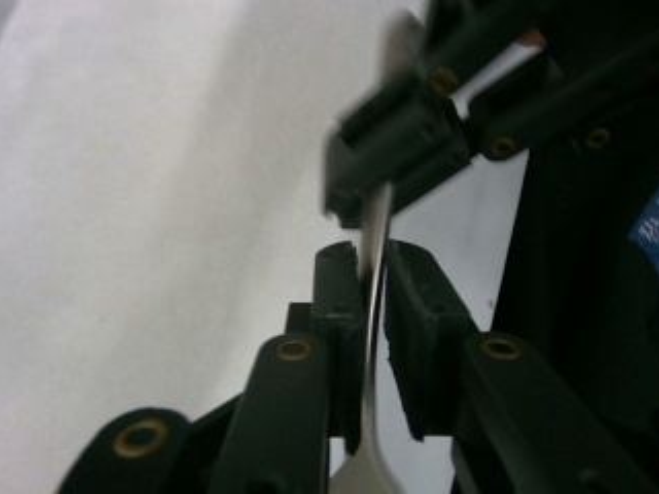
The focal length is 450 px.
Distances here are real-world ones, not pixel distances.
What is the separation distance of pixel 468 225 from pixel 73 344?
158 millimetres

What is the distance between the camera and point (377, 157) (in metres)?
0.098

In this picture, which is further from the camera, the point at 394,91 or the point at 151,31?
the point at 151,31

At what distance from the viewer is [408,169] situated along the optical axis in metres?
0.101

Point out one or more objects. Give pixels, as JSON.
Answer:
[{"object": "slim metal utensil", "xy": [371, 309]}]

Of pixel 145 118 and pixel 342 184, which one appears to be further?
pixel 145 118

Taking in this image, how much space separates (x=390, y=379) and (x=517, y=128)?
10.4cm

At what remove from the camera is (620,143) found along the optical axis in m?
0.112

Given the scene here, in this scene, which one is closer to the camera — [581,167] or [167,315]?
[167,315]

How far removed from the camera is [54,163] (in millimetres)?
168

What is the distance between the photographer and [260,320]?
0.555 feet

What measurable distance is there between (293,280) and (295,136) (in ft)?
0.193

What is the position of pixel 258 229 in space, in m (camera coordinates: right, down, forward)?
(-0.028, -0.007, 0.175)

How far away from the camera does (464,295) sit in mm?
181

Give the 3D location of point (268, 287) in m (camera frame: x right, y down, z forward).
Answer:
(-0.023, 0.015, 0.172)

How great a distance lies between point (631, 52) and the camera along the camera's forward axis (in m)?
0.093

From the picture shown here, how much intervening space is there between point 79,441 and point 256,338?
0.069m

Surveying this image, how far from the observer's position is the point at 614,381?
0.229m
